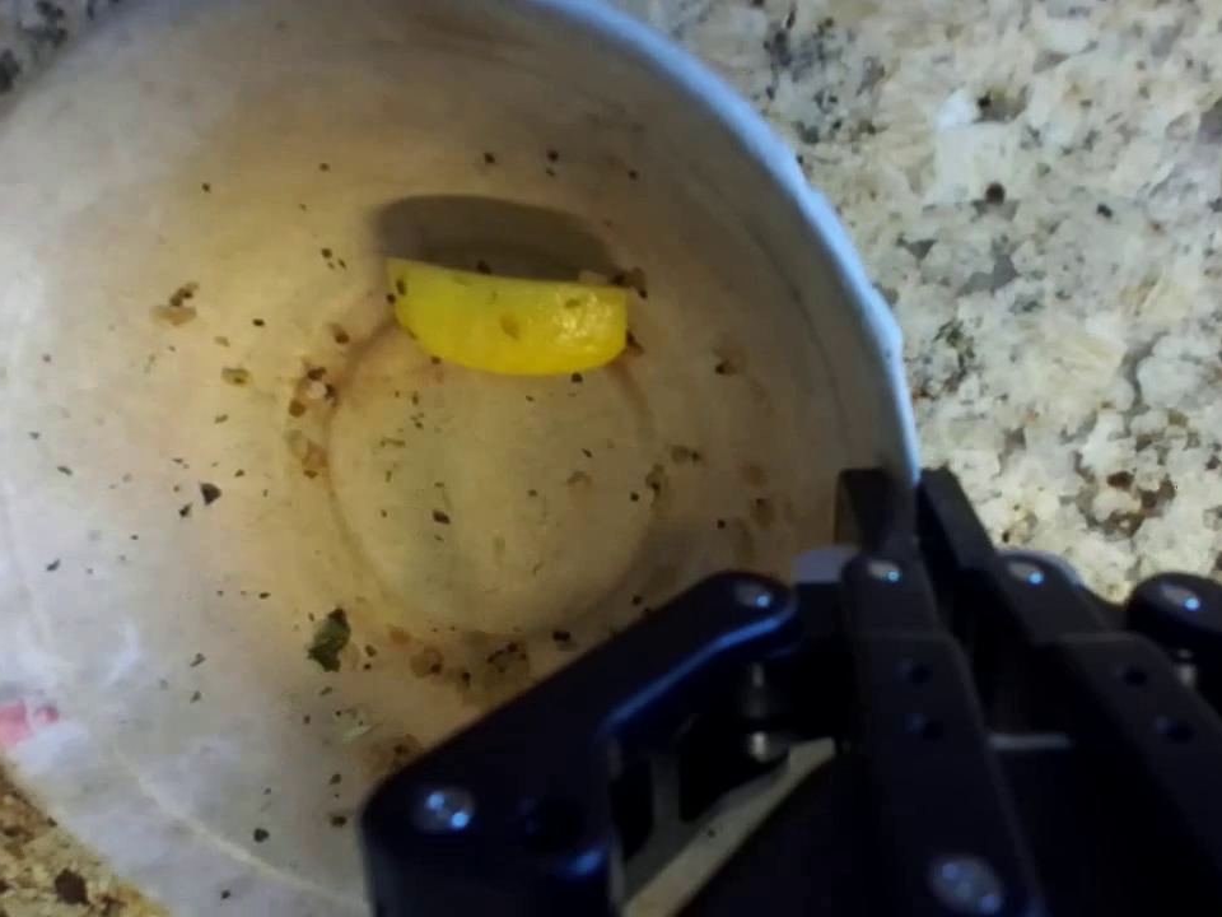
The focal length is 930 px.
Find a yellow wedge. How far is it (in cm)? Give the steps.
Pixel: (511, 320)
Opposite edges: (393, 309), (628, 338)
Size in pixels = √((628 − 393)² + (338 − 309)²) = 237 px
True size ≈ 5.2 cm
Distance from the camera = focal length × true size / size in pixels = 930 × 5.2 / 237 = 20.4 cm
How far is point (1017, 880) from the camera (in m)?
0.07
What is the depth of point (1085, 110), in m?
0.22
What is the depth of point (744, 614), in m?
0.12
